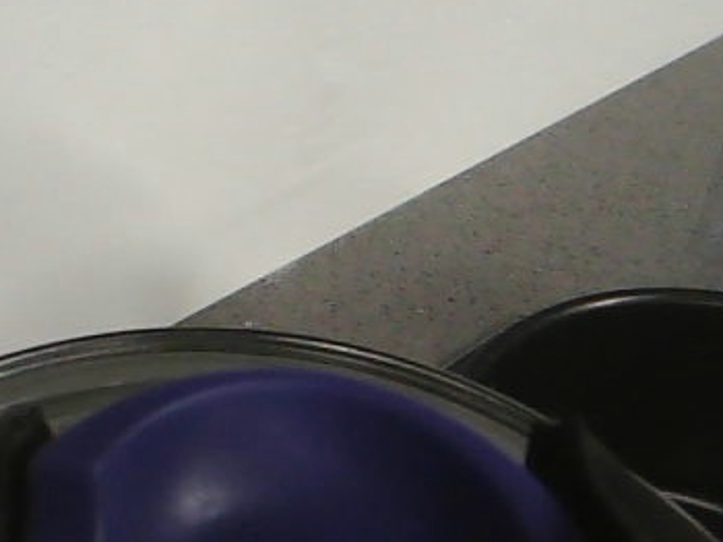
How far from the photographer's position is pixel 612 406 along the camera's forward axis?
1.117ft

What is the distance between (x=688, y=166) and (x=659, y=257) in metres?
0.095

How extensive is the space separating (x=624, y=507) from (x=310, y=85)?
0.378m

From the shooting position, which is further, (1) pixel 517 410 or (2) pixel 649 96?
(2) pixel 649 96

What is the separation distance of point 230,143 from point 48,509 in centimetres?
35.8

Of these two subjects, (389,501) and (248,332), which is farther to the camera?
(248,332)

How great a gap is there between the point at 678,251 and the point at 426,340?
160 mm

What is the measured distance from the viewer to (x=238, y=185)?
462 millimetres

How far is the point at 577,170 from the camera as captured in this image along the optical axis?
0.609 metres

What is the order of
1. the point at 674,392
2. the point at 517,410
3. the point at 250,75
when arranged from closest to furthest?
1. the point at 517,410
2. the point at 674,392
3. the point at 250,75

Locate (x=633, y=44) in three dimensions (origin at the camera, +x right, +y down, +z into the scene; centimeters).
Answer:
(17.7, -14.8, 67.2)

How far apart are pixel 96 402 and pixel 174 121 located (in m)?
0.269

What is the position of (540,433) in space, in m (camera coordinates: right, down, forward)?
(0.020, 0.018, 0.120)

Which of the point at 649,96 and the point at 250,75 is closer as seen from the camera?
the point at 250,75

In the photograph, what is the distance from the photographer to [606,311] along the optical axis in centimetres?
31.5

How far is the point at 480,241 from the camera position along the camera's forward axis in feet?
1.809

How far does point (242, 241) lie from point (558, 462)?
38.3cm

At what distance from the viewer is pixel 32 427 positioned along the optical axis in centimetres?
11.0

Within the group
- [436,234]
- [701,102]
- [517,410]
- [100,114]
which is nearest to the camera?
[517,410]

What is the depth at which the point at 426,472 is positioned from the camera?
0.104 metres

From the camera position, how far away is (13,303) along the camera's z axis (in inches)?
15.75

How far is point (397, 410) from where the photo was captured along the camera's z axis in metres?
0.107

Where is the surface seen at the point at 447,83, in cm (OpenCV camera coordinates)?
(4.6, -10.0, 54.2)
